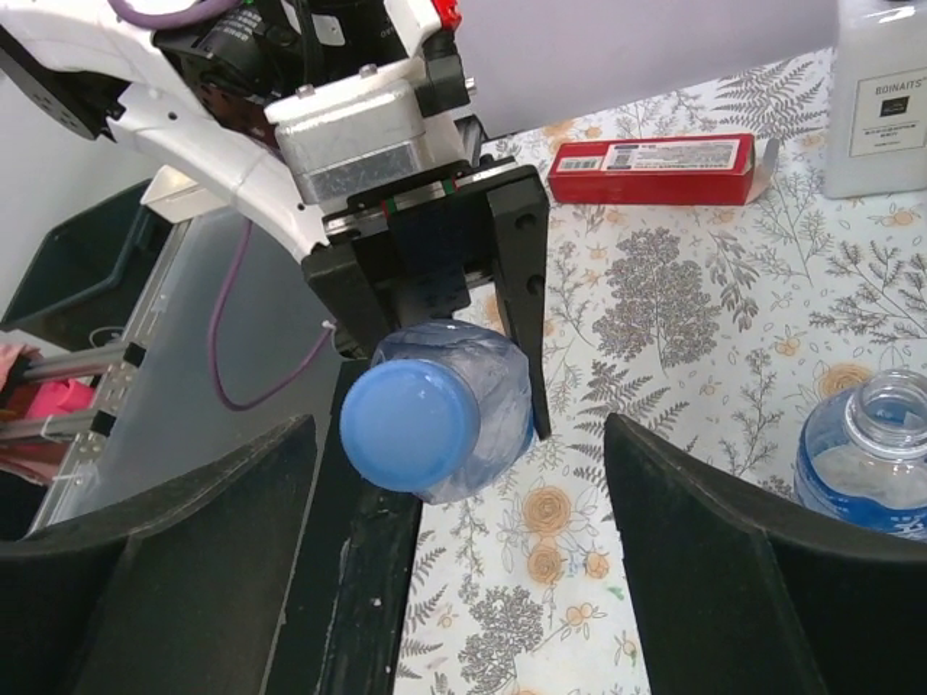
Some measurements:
From the lens, the blue cap is about 13.6 cm away.
The breadth of the blue cap is about 3.4 cm.
The estimated depth of the red box from the camera is 50.7 cm.
A ruler laid along the red box would read about 19.1 cm.
A grasp on the red box requires a jaw opening of about 6.1 cm.
From the look of it, the white bottle is 41.8 cm from the camera.
